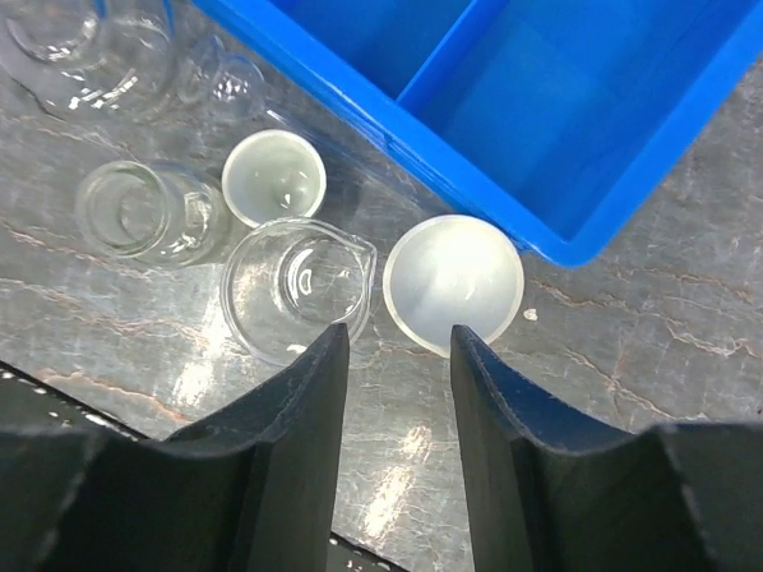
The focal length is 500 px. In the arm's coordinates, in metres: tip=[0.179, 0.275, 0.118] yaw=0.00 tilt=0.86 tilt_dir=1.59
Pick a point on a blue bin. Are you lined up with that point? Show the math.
Blue bin: pixel (562, 100)
Going straight down, the gripper lands at: (405, 310)
Gap right in the picture: about 0.080 m
Gap up in the picture: about 0.104 m
Picture right, in the arm's axes = (cos(yaw), sin(yaw)) = (cos(0.00), sin(0.00)) = (1.000, 0.000)
Picture up, in the arm's axes = (-sin(yaw), cos(yaw)) = (0.000, 1.000)
Move = gap right * picture right + gap up * picture up = 0.080 * (1.000, 0.000) + 0.104 * (0.000, 1.000) = (0.080, 0.104) m
Target = tip + move = (0.179, 0.275) + (0.080, 0.104) = (0.259, 0.379) m
Distance to move = sqrt(0.080^2 + 0.104^2) = 0.131 m
Lined up (within 0.02 m)? 0.131 >= 0.02, so no
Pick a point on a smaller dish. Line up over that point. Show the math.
Smaller dish: pixel (273, 176)
Going straight down, the gripper lands at: (405, 310)
Gap right in the picture: about -0.065 m
Gap up in the picture: about 0.066 m
Picture right, in the arm's axes = (cos(yaw), sin(yaw)) = (cos(0.00), sin(0.00)) = (1.000, 0.000)
Picture up, in the arm's axes = (-sin(yaw), cos(yaw)) = (0.000, 1.000)
Move = gap right * picture right + gap up * picture up = -0.065 * (1.000, 0.000) + 0.066 * (0.000, 1.000) = (-0.065, 0.066) m
Target = tip + move = (0.179, 0.275) + (-0.065, 0.066) = (0.114, 0.341) m
Distance to move = sqrt((-0.065)^2 + 0.066^2) = 0.093 m
Lined up to begin with (within 0.02 m)? 0.093 >= 0.02, so no
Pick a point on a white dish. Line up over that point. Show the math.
White dish: pixel (454, 281)
Going straight down, the gripper lands at: (405, 310)
Gap right in the picture: about 0.024 m
Gap up in the picture: about 0.014 m
Picture right, in the arm's axes = (cos(yaw), sin(yaw)) = (cos(0.00), sin(0.00)) = (1.000, 0.000)
Picture up, in the arm's axes = (-sin(yaw), cos(yaw)) = (0.000, 1.000)
Move = gap right * picture right + gap up * picture up = 0.024 * (1.000, 0.000) + 0.014 * (0.000, 1.000) = (0.024, 0.014) m
Target = tip + move = (0.179, 0.275) + (0.024, 0.014) = (0.203, 0.289) m
Distance to move = sqrt(0.024^2 + 0.014^2) = 0.028 m
Lined up to begin with (within 0.02 m)? 0.028 >= 0.02, so no
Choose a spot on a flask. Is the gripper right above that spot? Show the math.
Flask: pixel (70, 30)
Going straight down, the gripper lands at: (405, 310)
Gap right in the picture: about -0.130 m
Gap up in the picture: about 0.115 m
Picture right, in the arm's axes = (cos(yaw), sin(yaw)) = (cos(0.00), sin(0.00)) = (1.000, 0.000)
Picture up, in the arm's axes = (-sin(yaw), cos(yaw)) = (0.000, 1.000)
Move = gap right * picture right + gap up * picture up = -0.130 * (1.000, 0.000) + 0.115 * (0.000, 1.000) = (-0.130, 0.115) m
Target = tip + move = (0.179, 0.275) + (-0.130, 0.115) = (0.049, 0.390) m
Distance to move = sqrt((-0.130)^2 + 0.115^2) = 0.174 m
Lined up (within 0.02 m)? 0.174 >= 0.02, so no
